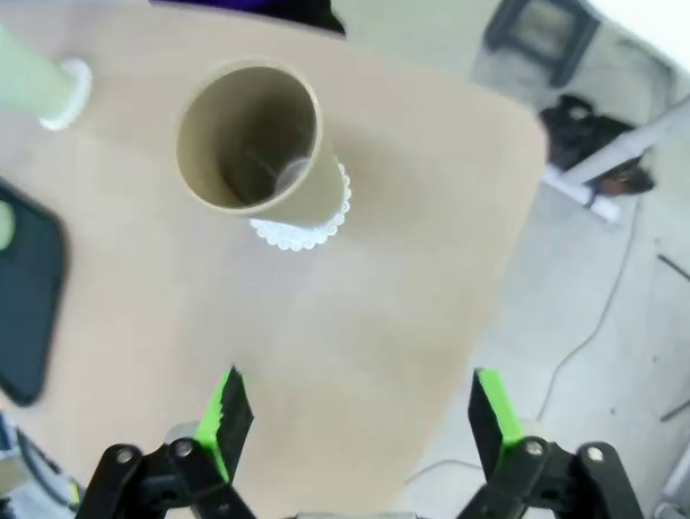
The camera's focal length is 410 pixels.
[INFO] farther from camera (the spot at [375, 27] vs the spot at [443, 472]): The spot at [375, 27].
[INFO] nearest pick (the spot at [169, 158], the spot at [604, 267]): The spot at [169, 158].
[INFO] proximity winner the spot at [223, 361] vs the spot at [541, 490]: The spot at [541, 490].
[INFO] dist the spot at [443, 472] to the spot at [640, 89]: 150.2 cm.
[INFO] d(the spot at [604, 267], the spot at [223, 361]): 116.8 cm.
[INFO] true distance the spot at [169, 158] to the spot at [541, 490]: 41.2 cm.
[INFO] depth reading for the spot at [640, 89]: 112.7 cm.
